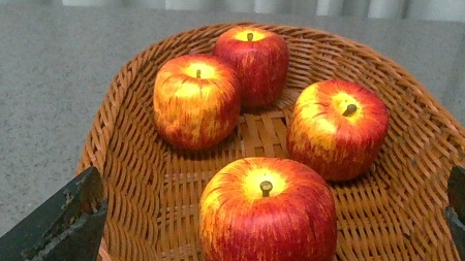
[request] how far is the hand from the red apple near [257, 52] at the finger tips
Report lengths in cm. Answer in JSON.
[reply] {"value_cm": 24.5}
